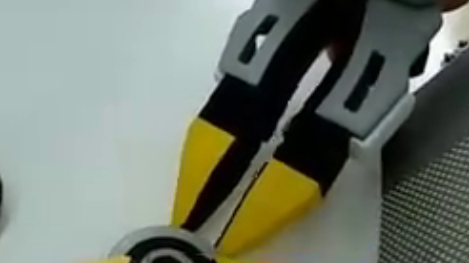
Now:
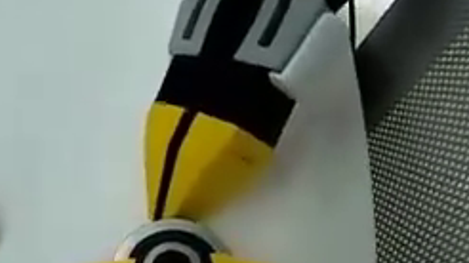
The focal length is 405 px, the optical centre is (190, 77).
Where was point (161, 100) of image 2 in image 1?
[205, 118]
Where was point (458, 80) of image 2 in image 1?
out of view
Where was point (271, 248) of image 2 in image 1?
out of view
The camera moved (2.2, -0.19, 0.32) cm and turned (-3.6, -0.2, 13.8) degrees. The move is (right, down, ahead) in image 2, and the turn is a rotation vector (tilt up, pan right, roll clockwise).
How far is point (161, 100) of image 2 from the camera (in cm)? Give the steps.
Match in image 1: (205, 118)
Lens distortion: small
With the camera's turn undone = (205, 118) rotated by (3.6, 0.2, -13.8) degrees = (213, 88)
Disparity in x = 213 - 161 = 52 px
Pixels from centre = 213 - 190 = 23 px
Depth = (focal length · move right - pixels from centre · move ahead) / disparity = (405 · 2.2 - 23 · 0.32) / 52 = (891 - 7.36) / 52 = 883.64 / 52 = 17.0 cm
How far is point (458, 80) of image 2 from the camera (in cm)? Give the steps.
Match in image 1: out of view, so can't triangulate
Depth ≈ 17.0 cm
